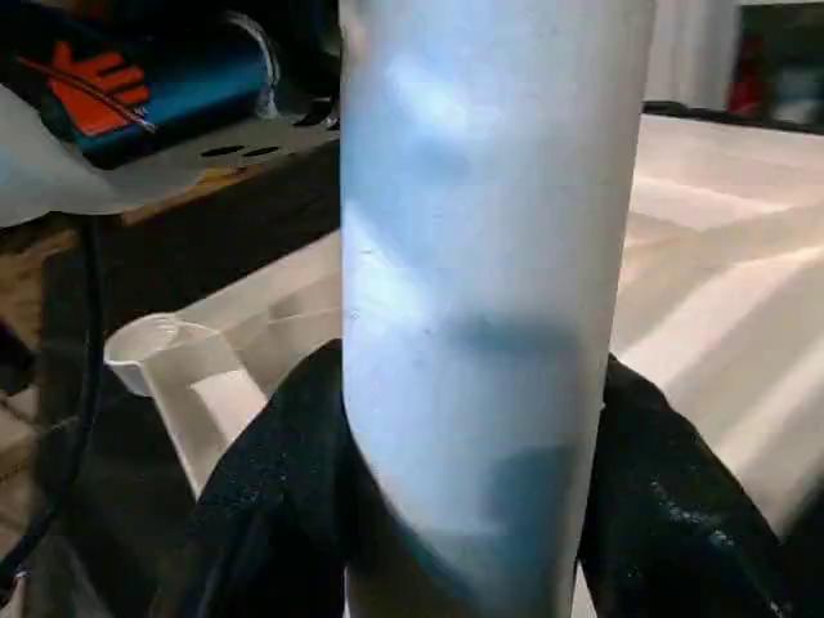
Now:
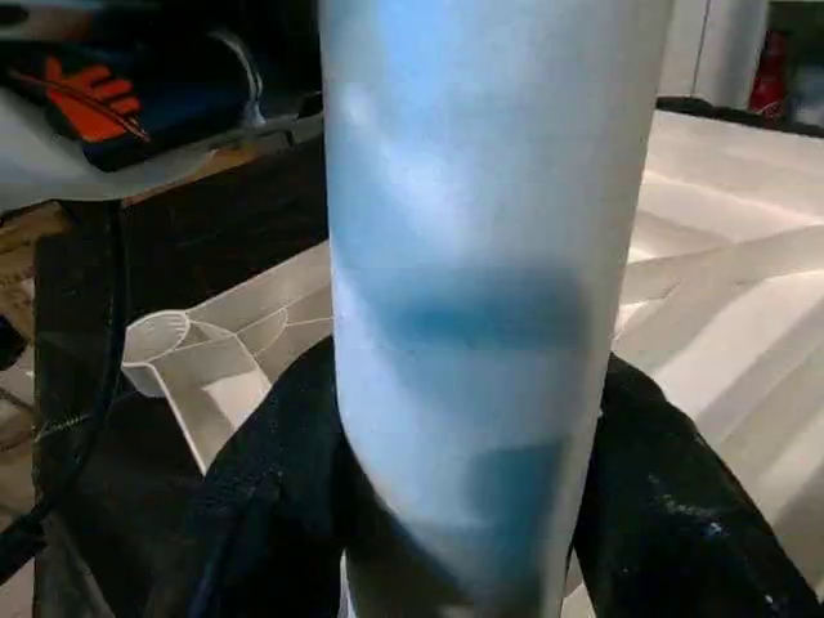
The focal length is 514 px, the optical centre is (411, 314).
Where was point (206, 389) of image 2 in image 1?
[193, 387]
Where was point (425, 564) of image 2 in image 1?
moved
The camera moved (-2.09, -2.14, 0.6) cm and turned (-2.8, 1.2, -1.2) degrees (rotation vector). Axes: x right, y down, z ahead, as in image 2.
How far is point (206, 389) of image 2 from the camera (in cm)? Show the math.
In image 1: (193, 387)
Lens distortion: small
Without the rotation = (193, 387) rotated by (2.8, -1.2, 1.2) degrees = (180, 357)
Disparity in y = 357 − 389 = -32 px
Pixels from centre = 357 − 314 = 43 px
Depth = (focal length × move down − pixels from centre × move ahead) / disparity = (514 × (-2.14) − 43 × 0.6) / (-32) = (-1099.96 − 25.8) / (-32) = -1125.76 / (-32) = 35.2 cm
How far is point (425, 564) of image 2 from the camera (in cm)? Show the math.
In image 1: it moved, so can't triangulate
Estimated depth ≈ 7.3 cm
